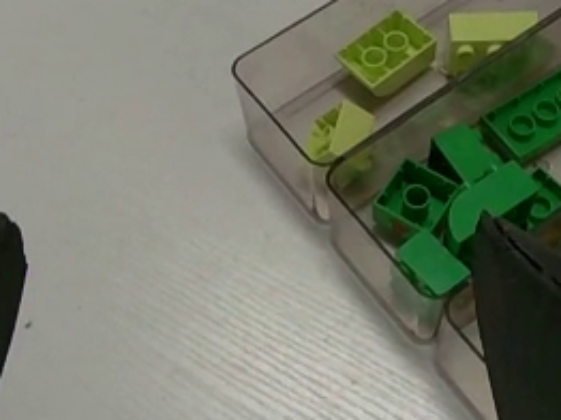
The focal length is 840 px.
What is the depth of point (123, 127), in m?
0.474
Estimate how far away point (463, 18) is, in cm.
45.3
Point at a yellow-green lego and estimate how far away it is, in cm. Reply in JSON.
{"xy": [392, 54], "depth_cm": 46.0}
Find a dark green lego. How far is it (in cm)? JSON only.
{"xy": [540, 118], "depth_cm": 43.8}
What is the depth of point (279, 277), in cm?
41.9
